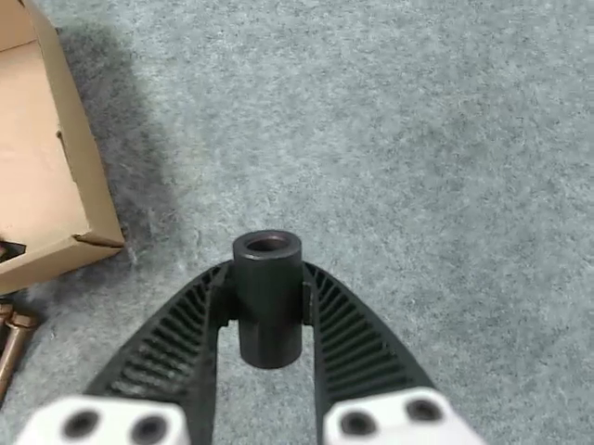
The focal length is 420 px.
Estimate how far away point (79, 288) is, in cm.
29.1
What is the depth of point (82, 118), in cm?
29.4
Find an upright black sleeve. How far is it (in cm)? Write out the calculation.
Position in the image: (268, 301)
Edge pixels: (235, 300), (302, 299)
Apparent span = √((302 − 235)² + (300 − 299)²) = 67 px
Actual span ≈ 2.0 cm
Distance from the camera = focal length × actual span / apparent span = 420 × 2.0 / 67 = 12.5 cm
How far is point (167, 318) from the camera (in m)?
0.104
